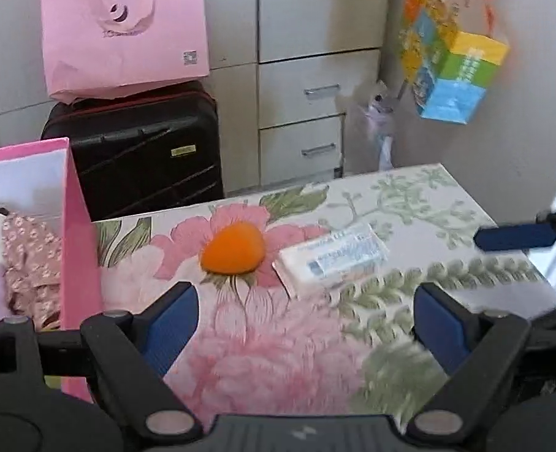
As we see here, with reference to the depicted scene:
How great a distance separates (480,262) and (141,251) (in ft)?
1.006

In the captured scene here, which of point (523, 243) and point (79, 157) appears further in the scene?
point (79, 157)

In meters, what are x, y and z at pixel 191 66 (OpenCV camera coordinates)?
(-0.163, -0.294, 0.808)

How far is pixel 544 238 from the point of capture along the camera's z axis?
9.40 inches

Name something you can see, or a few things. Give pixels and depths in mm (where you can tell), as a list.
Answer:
- black suitcase (134, 149): 809 mm
- flowered tabletop (272, 357): 323 mm
- open pink box (79, 229)
- pink paper bag (125, 20): 749 mm
- colourful gift bag (453, 69): 716 mm
- orange plush ball (233, 251): 363 mm

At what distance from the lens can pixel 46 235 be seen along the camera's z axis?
0.285m

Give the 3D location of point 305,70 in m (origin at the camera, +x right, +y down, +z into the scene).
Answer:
(0.067, -0.387, 1.102)

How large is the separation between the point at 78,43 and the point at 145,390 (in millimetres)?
829

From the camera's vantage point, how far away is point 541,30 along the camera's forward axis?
23.98 inches

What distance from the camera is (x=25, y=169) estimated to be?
0.327 m

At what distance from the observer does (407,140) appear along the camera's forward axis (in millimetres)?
1128

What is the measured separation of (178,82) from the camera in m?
0.821

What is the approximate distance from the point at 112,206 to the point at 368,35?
0.751 metres

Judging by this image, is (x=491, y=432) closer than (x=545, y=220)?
Yes

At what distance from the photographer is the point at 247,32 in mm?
976

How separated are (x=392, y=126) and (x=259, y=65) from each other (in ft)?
1.261

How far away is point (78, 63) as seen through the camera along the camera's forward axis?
0.748 m

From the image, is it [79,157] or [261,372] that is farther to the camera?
[79,157]
